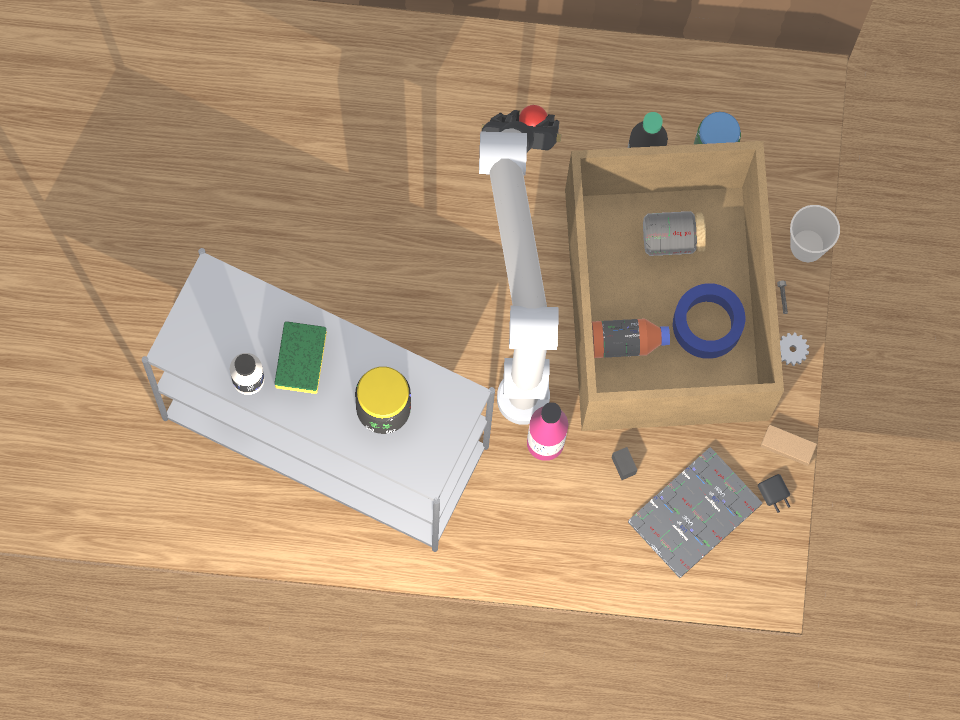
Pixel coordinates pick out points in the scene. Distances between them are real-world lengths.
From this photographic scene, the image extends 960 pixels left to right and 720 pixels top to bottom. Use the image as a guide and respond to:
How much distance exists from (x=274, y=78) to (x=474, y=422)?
84.2 cm

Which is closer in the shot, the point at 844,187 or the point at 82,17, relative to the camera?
the point at 82,17

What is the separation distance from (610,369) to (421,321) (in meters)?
0.313

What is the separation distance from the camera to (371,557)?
5.226m

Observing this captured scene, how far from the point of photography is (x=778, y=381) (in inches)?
199.90

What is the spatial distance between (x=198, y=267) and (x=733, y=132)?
91.1 centimetres

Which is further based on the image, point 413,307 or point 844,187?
point 844,187

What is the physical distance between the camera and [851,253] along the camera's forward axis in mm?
6226

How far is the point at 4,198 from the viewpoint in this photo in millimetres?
5346

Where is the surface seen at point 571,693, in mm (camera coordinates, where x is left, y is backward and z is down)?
(-167, -6029, 607)

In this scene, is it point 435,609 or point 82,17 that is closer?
point 82,17

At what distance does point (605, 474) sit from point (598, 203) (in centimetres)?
44.6

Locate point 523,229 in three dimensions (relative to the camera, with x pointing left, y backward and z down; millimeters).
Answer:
(-64, -4862, -192)

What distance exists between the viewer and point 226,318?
4883 mm

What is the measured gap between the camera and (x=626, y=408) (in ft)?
16.832

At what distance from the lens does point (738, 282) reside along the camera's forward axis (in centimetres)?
533.6

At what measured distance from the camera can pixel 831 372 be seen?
6.174 m
